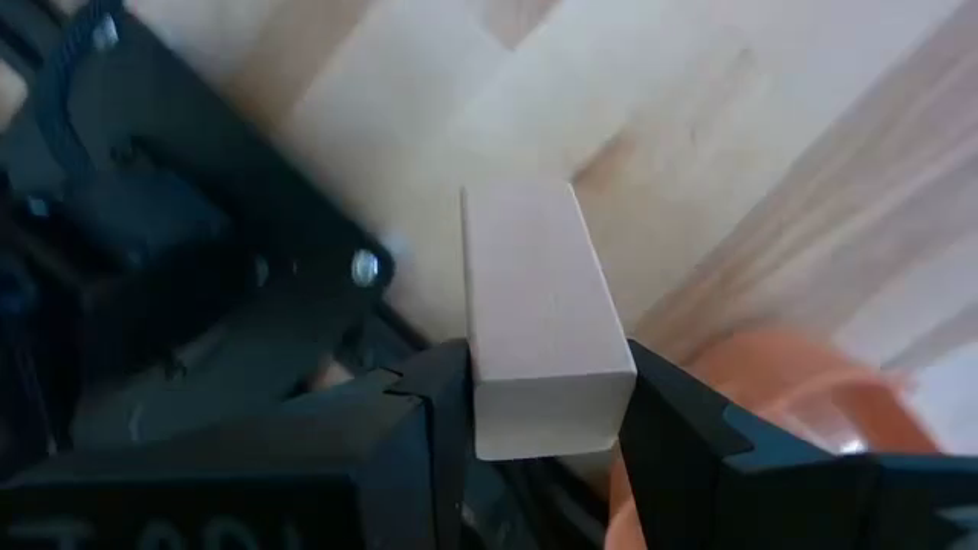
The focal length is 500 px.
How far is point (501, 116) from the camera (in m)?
0.18
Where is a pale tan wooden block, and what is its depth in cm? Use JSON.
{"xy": [552, 356], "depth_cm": 8.9}
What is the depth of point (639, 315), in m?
0.20
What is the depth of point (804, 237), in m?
0.18
